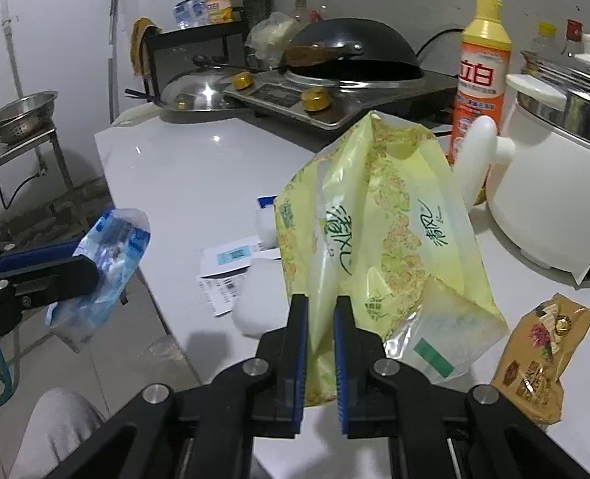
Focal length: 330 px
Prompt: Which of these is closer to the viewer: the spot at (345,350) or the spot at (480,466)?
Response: Looks like the spot at (480,466).

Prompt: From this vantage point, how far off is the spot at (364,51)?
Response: 49.5 centimetres, roughly.

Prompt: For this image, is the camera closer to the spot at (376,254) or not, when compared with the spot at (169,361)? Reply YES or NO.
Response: YES

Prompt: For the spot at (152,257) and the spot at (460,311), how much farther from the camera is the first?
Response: It's 19.2 centimetres deeper.

